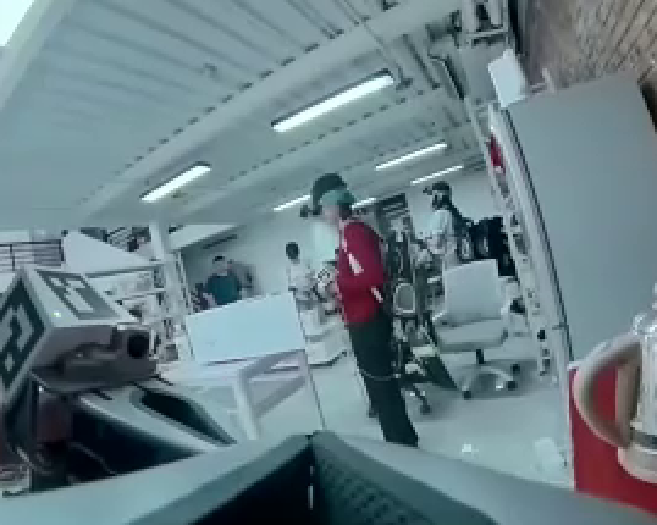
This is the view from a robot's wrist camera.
[INFO] the spot at <221, 57> depth value: 265 cm
[INFO] Distance (the spot at <274, 50>, the spot at <440, 223>): 215 cm
[INFO] straight-line distance the spot at <284, 47> to the spot at <221, 57>: 53 cm
[INFO] camera range to the spot at <284, 47>: 277 cm
[INFO] distance to the spot at <423, 8> minus distance to the spot at <118, 423>: 225 cm
[INFO] the spot at <6, 240> distance to camera: 364 cm
